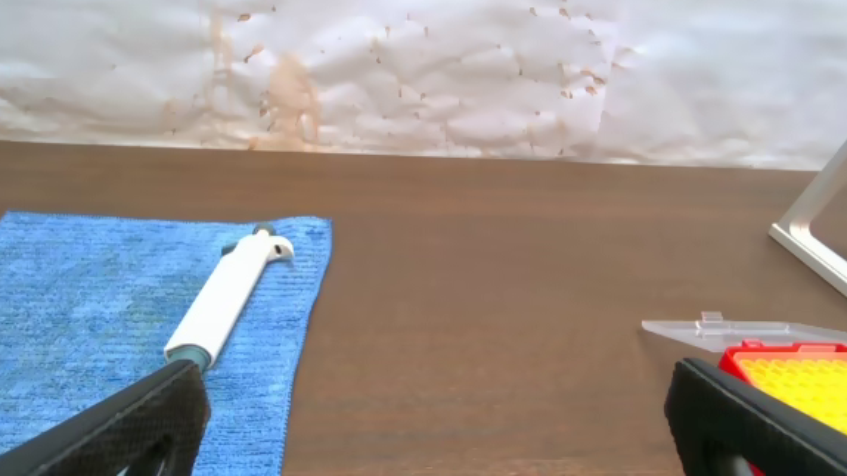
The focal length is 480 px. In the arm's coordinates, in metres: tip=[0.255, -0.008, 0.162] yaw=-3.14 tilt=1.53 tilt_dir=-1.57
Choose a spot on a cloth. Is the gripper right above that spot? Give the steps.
Cloth: pixel (83, 283)
Where the gripper would land: below the image
Error right in the image: about -0.265 m
Error up in the image: about 0.204 m
Image right, in the arm's axes = (cos(yaw), sin(yaw)) = (cos(-3.14), sin(-3.14)) = (-1.000, -0.002)
Image up, in the arm's axes = (-sin(yaw), cos(yaw)) = (0.002, -1.000)
Move = error right * image right + error up * image up = -0.265 * (-1.000, -0.002) + 0.204 * (0.002, -1.000) = (0.265, -0.203) m
New position = tip + move = (0.255, -0.008) + (0.265, -0.203) = (0.520, -0.211) m
Length of the move = sqrt(0.265^2 + (-0.203)^2) = 0.334 m
Lined up (within 0.02 m)? 0.334 >= 0.02, so no
